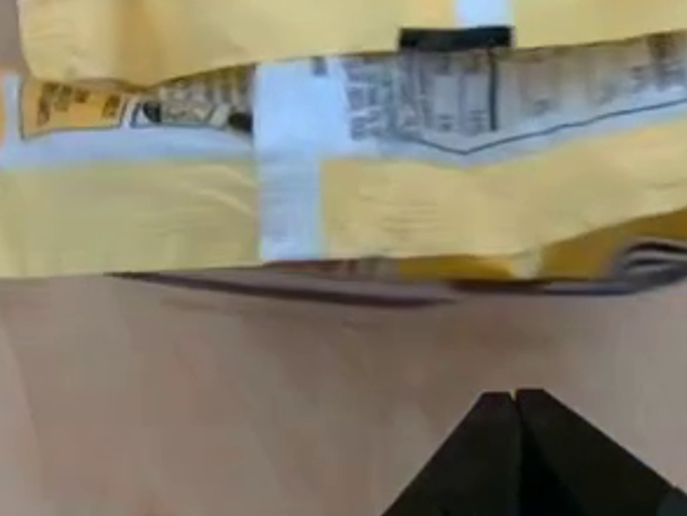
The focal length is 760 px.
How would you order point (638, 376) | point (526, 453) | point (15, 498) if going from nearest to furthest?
point (526, 453) → point (638, 376) → point (15, 498)

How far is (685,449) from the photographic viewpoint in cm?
18.0

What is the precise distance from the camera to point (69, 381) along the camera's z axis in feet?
0.721

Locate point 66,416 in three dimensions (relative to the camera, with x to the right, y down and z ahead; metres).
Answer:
(-0.076, 0.044, 0.217)

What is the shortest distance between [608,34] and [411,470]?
0.127 metres

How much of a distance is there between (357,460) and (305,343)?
0.113ft

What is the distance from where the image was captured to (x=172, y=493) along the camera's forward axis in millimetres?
205

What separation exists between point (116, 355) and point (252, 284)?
0.141 ft

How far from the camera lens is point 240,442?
0.205 m

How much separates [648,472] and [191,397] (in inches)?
6.16

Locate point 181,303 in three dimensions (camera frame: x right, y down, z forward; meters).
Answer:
(-0.044, 0.013, 0.219)

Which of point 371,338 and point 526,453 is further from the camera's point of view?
point 371,338

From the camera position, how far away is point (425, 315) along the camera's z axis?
203mm

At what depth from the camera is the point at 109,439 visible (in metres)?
0.213

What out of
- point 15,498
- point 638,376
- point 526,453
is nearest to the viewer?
point 526,453

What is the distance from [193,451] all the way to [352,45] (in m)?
0.133

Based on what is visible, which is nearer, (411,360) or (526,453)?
(526,453)

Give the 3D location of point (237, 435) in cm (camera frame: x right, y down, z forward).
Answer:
(-2.8, 4.8, 20.6)

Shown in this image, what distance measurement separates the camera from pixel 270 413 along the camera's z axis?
0.205 meters

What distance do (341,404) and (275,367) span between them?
21 millimetres

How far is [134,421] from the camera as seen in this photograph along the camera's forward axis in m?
0.213

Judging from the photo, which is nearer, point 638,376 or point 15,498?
point 638,376

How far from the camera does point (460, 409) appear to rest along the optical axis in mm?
195
